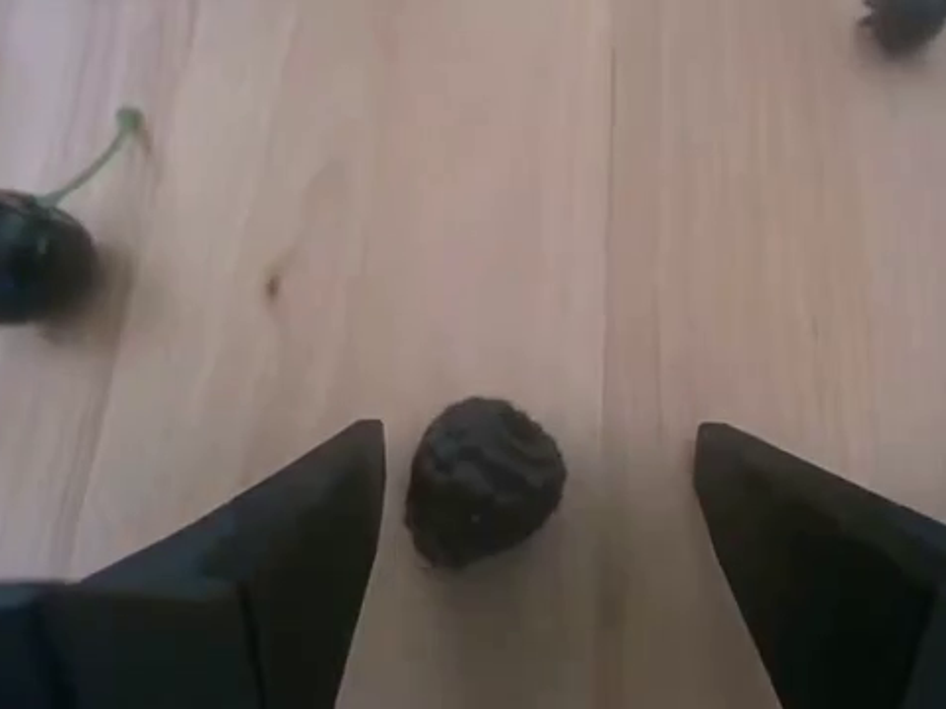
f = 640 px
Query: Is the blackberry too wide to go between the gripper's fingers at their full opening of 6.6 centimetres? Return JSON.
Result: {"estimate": false}
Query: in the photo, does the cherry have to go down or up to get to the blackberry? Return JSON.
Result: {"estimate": "down"}
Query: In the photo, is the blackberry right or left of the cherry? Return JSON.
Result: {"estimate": "right"}
